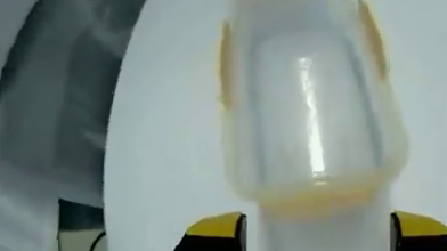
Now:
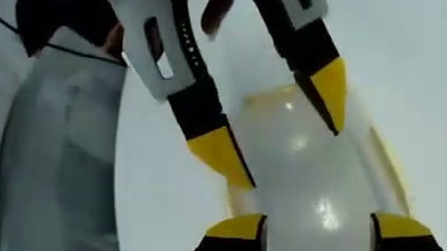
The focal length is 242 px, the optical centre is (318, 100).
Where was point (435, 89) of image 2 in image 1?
[434, 18]
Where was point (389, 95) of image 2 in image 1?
[391, 11]
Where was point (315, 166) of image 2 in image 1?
[311, 49]
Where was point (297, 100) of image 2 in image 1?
[308, 1]
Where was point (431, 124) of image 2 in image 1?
[425, 42]
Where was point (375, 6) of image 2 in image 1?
out of view
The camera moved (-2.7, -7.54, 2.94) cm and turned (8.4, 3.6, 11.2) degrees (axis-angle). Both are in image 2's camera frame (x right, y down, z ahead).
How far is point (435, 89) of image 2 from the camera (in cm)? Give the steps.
Match in image 1: (434, 18)
Lens distortion: too large to triangulate
Depth by eye: about 26.1 cm
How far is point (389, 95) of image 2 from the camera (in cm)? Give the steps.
Match in image 1: (391, 11)
Lens distortion: too large to triangulate
Depth by eye: about 26.2 cm
